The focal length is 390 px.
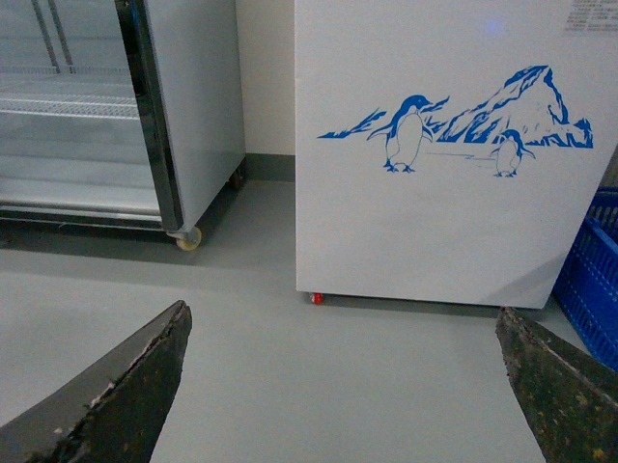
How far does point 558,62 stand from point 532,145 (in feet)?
0.393

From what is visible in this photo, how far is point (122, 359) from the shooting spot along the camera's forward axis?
75 mm

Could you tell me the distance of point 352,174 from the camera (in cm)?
66.0

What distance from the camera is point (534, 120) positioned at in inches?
22.82

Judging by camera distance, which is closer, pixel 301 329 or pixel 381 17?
pixel 381 17

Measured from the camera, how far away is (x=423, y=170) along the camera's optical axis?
2.106 ft

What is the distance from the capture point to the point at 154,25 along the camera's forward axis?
0.667 m

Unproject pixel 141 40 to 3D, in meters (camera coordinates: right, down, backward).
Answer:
(-0.286, -0.337, -0.655)

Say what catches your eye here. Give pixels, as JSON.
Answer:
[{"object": "tall white upright glass-door fridge", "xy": [126, 106]}]

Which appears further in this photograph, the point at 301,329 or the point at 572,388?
the point at 301,329

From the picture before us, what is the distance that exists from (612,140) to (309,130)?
46.7 centimetres

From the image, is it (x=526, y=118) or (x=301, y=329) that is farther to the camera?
(x=301, y=329)

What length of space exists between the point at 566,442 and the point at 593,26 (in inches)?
25.02

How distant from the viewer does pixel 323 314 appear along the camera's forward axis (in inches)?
31.79

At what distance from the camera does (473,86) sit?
56.5 cm

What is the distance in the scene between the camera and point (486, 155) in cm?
61.7

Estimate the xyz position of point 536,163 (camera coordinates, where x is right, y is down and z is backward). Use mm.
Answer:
(367, -119, -615)

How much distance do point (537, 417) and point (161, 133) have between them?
0.790 metres
